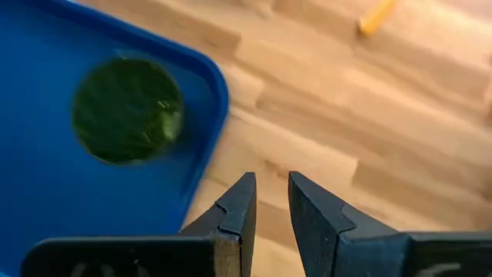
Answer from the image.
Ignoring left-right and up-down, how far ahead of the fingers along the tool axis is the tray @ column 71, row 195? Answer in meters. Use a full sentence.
Along the tool axis, the tray @ column 71, row 195 sits beyond the tool tip by 0.17 m.

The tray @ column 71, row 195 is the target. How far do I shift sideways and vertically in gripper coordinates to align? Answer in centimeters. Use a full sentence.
The sideways and vertical offset from the gripper's axis to the tray @ column 71, row 195 is 24 cm to the left and 12 cm down.

